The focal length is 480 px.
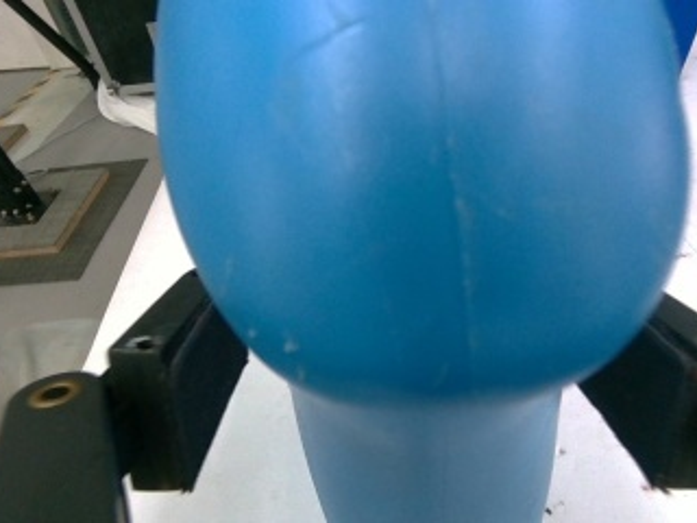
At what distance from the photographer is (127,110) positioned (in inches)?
74.27

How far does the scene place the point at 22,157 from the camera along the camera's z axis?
5.993 feet

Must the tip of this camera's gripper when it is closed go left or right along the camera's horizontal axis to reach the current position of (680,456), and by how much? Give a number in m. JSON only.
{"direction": "right", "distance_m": 0.037}

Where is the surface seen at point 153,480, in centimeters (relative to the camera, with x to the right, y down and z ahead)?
(-2.9, 3.2, 7.1)

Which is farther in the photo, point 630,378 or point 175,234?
point 175,234

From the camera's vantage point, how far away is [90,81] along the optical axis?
2.207 meters

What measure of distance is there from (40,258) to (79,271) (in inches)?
6.49

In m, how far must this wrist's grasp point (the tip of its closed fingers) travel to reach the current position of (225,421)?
0.118

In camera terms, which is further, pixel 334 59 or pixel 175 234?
pixel 175 234

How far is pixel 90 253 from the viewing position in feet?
4.396

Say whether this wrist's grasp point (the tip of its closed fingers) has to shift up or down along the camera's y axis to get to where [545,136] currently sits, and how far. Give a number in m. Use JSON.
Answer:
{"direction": "up", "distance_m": 0.018}

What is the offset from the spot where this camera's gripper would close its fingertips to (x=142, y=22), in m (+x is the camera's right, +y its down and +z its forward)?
(-0.756, -0.871, 1.609)

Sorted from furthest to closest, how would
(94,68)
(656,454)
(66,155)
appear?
(94,68) > (66,155) > (656,454)

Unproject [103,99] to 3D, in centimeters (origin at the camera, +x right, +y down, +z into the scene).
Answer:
(-99.5, -66.1, 193.9)

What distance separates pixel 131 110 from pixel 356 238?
2.106 m

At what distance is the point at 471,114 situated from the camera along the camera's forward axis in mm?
41

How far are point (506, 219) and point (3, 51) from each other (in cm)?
334.6

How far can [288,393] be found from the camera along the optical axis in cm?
19.9

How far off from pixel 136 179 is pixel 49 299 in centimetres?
52.9

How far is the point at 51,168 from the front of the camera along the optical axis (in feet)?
5.603

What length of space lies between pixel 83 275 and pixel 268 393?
1269mm

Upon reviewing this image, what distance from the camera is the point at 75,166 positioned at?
5.611 feet

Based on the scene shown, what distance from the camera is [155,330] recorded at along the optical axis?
7.1 cm

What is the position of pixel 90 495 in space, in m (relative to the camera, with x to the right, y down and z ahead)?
(-0.026, 0.023, 0.048)

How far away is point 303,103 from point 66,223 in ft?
5.321

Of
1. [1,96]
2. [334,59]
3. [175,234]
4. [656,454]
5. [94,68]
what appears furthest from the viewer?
[1,96]

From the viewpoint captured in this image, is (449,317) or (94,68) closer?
(449,317)
